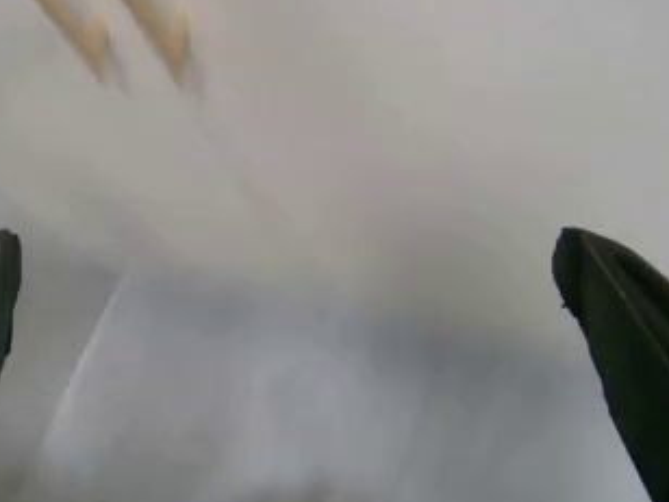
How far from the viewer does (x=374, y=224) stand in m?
0.679

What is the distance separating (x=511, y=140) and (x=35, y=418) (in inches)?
33.95

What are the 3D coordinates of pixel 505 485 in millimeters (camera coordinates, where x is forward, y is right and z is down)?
(846, 193, 272)

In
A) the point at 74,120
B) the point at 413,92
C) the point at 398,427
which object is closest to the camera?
the point at 413,92

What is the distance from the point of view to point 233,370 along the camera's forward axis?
103.6cm

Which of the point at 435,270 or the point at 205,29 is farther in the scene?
the point at 435,270

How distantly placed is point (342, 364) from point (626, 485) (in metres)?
0.368

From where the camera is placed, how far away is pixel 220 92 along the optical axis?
57.1cm

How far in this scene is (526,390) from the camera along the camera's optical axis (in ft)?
2.935

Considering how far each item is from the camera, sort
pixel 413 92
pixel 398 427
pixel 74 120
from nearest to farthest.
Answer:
pixel 413 92 → pixel 74 120 → pixel 398 427

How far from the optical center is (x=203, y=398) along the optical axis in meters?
1.026

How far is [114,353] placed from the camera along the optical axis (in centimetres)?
111.5

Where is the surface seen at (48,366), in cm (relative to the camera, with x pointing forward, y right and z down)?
(105.8, -44.6, 18.0)

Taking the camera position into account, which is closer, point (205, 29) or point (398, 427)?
point (205, 29)

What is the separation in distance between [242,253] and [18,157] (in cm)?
30.1

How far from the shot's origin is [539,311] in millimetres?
722

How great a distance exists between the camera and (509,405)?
2.926ft

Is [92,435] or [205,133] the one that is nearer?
[205,133]

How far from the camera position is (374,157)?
1.907ft

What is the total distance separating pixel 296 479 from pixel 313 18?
2.113ft

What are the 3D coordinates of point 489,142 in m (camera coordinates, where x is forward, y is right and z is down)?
(0.519, 0.107, -0.076)

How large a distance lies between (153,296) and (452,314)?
560 mm

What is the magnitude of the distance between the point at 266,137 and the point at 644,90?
0.293m
